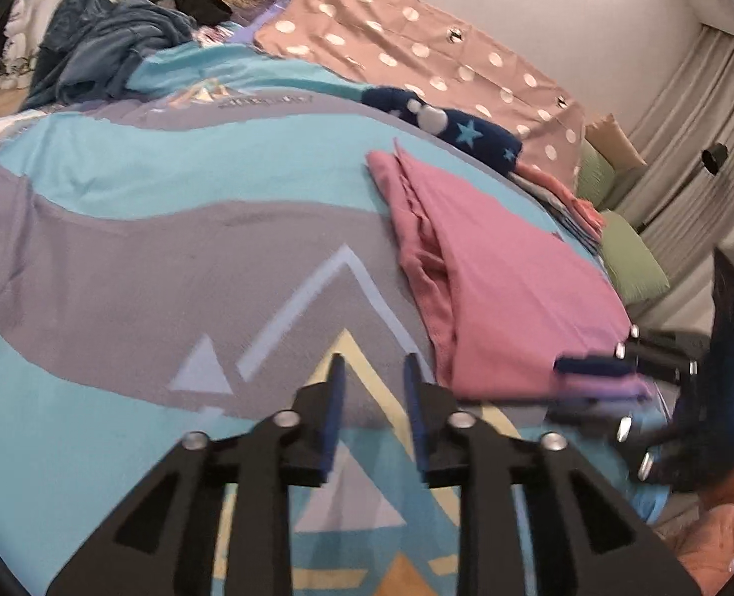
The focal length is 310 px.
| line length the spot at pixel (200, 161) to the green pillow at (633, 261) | 150.7 centimeters |
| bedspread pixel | (173, 266) |
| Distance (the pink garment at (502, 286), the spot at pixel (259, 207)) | 19.7 centimeters |
